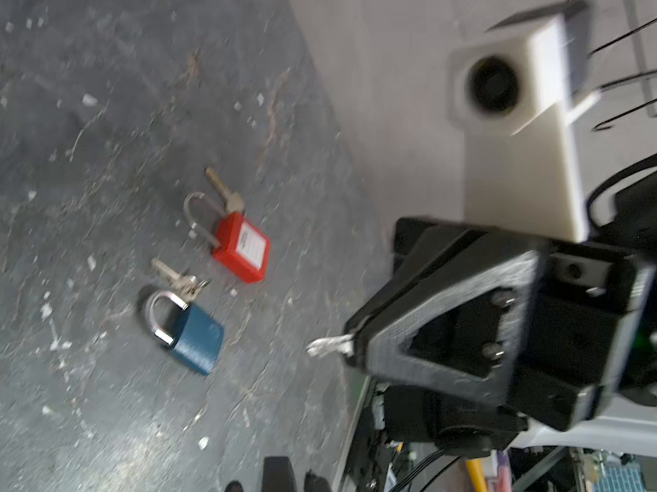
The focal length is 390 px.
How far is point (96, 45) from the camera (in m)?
0.262
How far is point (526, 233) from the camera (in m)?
0.169
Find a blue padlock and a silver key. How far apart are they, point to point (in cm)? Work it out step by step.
Blue padlock: at (193, 341), depth ≈ 26.1 cm
Silver key: at (185, 284), depth ≈ 28.1 cm
Difference across the image ≈ 3.8 cm
Depth difference = 28.1 - 26.1 = 2.0 cm
Distance = √(difference across the image² + depth difference²) = √(3.8² + 2.0²) = 4.3 cm
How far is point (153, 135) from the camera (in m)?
0.286
